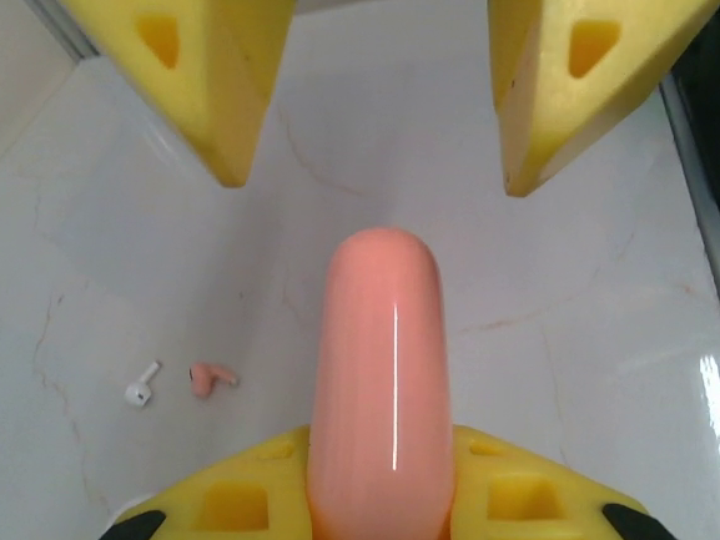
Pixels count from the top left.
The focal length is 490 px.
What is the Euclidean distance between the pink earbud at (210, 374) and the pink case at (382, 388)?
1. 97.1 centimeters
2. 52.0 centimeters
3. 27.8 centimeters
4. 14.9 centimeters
3
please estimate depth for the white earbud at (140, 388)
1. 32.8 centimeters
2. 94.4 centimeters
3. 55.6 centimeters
1
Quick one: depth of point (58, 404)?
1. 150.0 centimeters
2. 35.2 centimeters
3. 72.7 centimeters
2
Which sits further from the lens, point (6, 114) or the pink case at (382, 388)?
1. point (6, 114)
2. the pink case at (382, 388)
1
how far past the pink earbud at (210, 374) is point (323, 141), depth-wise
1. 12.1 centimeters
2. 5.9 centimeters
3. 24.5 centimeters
1
